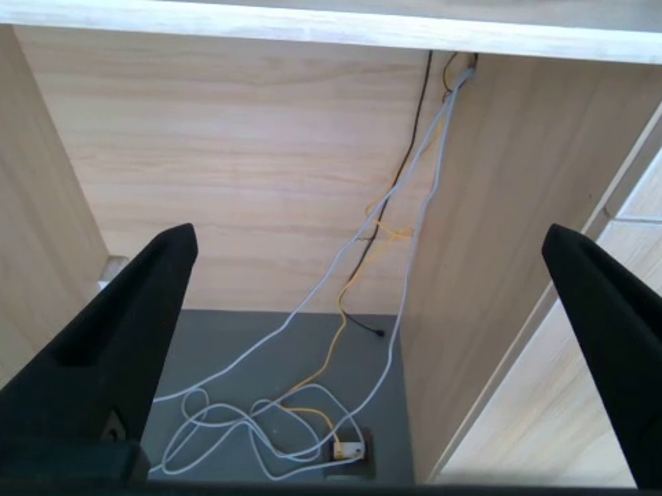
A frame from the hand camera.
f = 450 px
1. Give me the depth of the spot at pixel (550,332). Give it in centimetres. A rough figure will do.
48 centimetres.
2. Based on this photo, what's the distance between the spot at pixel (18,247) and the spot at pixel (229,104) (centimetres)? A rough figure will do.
About 43 centimetres apart.
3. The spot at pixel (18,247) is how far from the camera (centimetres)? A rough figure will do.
79 centimetres, roughly.
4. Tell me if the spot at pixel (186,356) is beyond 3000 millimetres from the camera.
no
